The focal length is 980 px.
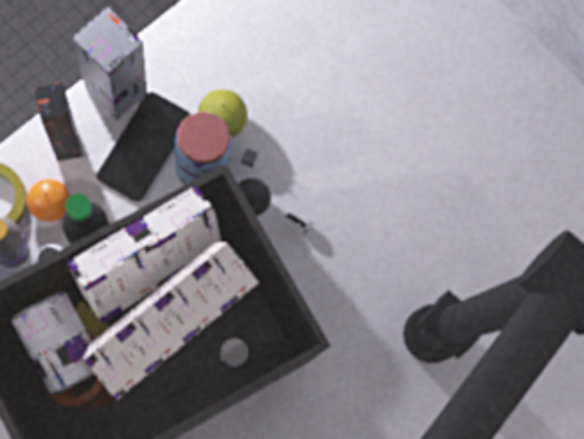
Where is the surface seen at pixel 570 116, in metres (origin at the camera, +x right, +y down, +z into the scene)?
(0.428, -0.159, 1.530)

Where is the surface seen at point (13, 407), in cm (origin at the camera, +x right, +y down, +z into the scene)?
(-34.5, 23.3, 119.8)

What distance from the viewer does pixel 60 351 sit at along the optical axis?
3.865 feet

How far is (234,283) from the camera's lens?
3.510ft

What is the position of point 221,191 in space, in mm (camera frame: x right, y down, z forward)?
(-92, -36, 1287)

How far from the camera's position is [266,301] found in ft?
4.562

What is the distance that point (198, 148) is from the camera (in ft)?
4.264

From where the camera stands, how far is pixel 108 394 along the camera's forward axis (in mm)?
1256

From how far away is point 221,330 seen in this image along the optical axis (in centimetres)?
138.7

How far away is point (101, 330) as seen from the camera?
1331 mm

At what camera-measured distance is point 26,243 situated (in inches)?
53.04

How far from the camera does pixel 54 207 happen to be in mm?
1352
